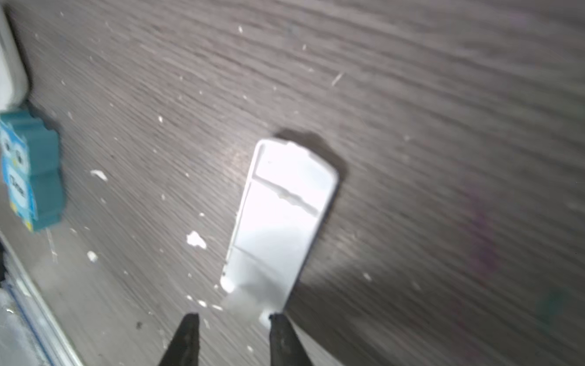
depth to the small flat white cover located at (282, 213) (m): 0.096
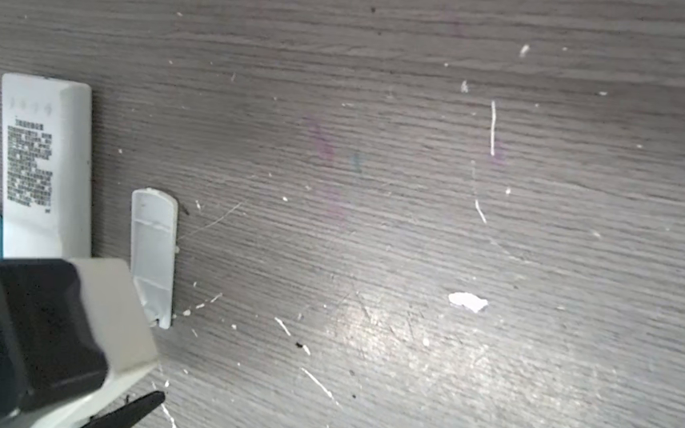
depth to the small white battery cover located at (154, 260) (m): 0.250
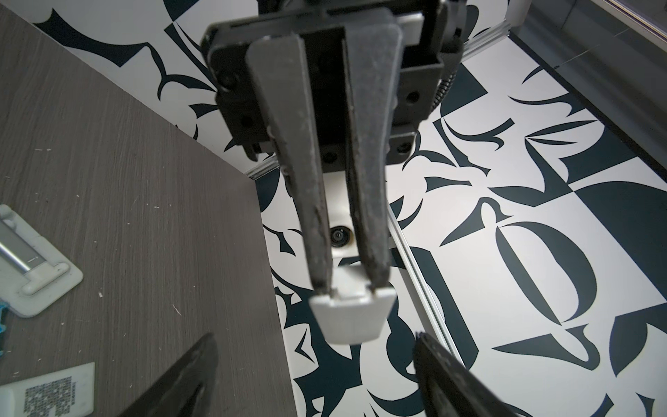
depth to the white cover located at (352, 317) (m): 0.068
